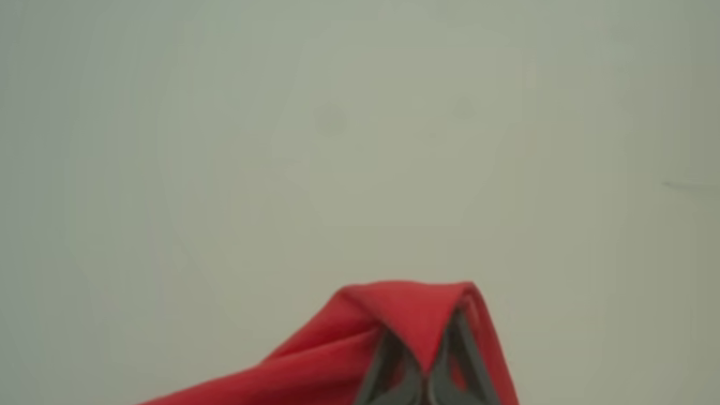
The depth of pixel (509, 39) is 0.404m.
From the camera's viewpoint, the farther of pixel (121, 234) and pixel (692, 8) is pixel (121, 234).
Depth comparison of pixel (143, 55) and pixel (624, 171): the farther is pixel (143, 55).
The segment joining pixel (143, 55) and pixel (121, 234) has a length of 0.142m.
